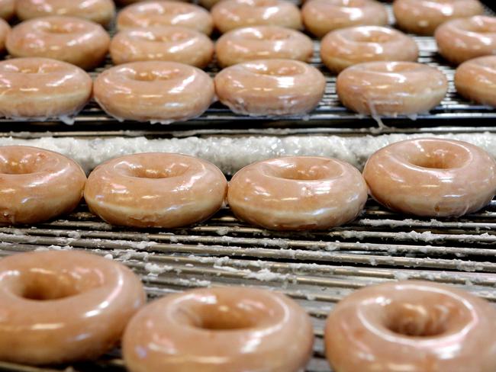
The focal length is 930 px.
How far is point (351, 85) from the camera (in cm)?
70.7
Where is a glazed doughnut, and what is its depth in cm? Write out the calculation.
Pixel: (155, 190)
Edge pixels: (85, 191), (227, 188)
Size in pixels = sqrt((227 - 85)**2 + (191 - 188)**2) = 142 px
Real size ~ 9.0 cm
Distance from the camera = focal length * real size / size in pixels = 930 * 9.0 / 142 = 58.9 cm
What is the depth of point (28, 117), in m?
0.700
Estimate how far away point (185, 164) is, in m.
0.615
